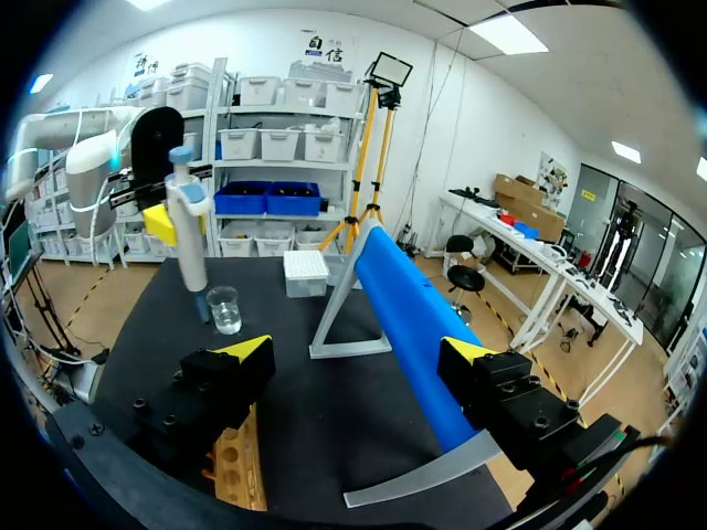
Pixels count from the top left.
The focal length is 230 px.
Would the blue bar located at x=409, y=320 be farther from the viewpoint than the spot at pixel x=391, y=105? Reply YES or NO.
NO
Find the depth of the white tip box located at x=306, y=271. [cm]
It's about 55.5 centimetres away.
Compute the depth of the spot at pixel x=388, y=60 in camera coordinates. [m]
About 1.119 metres.
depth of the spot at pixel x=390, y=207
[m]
Estimated at 2.548 metres.
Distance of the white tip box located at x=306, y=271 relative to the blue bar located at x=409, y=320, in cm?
Estimated: 40.2 centimetres.
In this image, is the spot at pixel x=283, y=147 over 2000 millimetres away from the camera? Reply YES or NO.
NO
